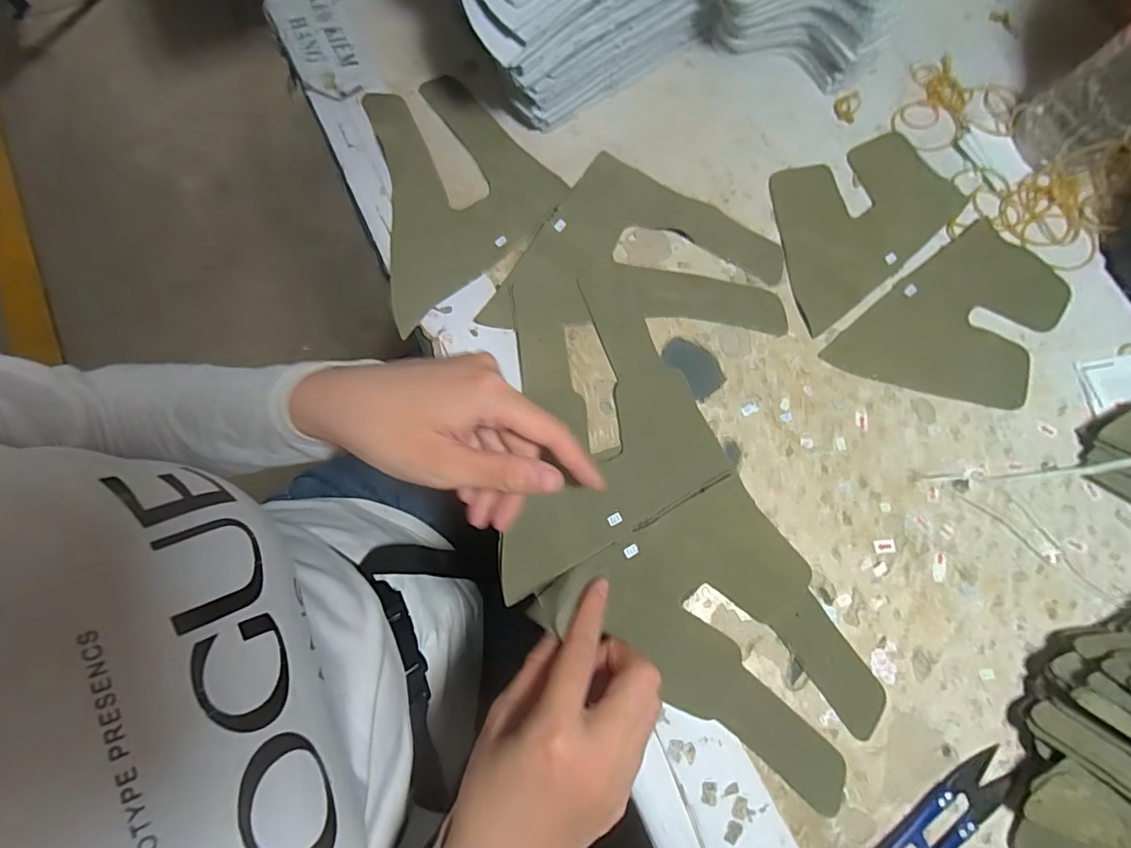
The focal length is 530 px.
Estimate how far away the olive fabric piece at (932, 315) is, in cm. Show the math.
Edges: (847, 327), (1021, 405)
Actual size ≈ 12.0 cm
Apparent size = √((1021 − 847)² + (405 − 327)²) = 191 px
Depth = focal length × actual size / apparent size = 530 × 12.0 / 191 = 33.3 cm
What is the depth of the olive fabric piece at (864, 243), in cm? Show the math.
Edges: (803, 318), (956, 187)
Actual size ≈ 13.6 cm
Apparent size = √((956 − 803)² + (318 − 187)²) = 201 px
Depth = focal length × actual size / apparent size = 530 × 13.6 / 201 = 35.9 cm
